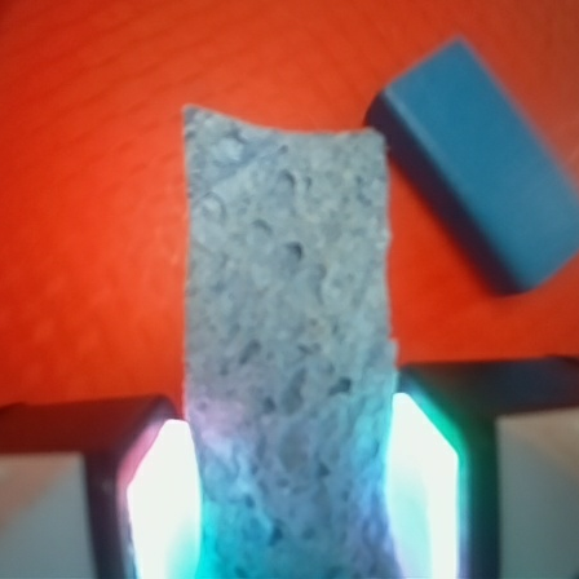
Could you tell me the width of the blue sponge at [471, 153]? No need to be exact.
3 cm wide.
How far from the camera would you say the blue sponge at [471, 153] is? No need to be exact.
Approximately 10 cm.
